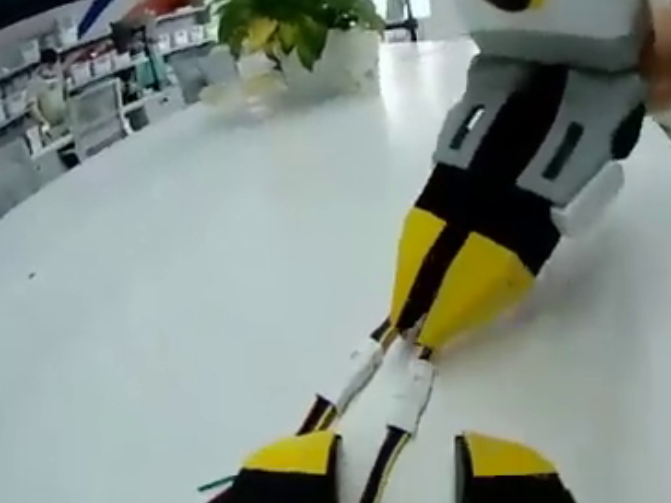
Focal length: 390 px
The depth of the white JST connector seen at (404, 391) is 0.15 meters.
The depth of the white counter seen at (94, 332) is 0.22 meters.
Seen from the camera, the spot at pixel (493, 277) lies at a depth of 0.13 meters.
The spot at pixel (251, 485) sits 0.07 meters from the camera.
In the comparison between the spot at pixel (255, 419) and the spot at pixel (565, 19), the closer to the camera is the spot at pixel (565, 19).
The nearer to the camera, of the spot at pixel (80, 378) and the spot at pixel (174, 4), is the spot at pixel (80, 378).
